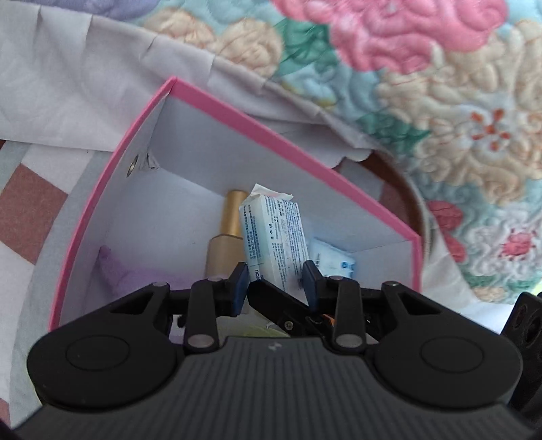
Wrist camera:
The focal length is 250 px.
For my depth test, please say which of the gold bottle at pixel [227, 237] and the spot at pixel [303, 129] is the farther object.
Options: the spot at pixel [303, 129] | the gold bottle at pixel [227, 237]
the spot at pixel [303, 129]
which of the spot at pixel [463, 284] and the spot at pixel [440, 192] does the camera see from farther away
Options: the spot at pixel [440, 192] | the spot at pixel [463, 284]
the spot at pixel [463, 284]
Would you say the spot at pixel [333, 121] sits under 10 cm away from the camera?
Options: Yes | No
No
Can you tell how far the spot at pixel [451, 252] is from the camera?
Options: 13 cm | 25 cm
25 cm
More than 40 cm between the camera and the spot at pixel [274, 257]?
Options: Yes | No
No
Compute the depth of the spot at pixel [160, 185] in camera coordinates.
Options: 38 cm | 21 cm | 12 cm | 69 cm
21 cm
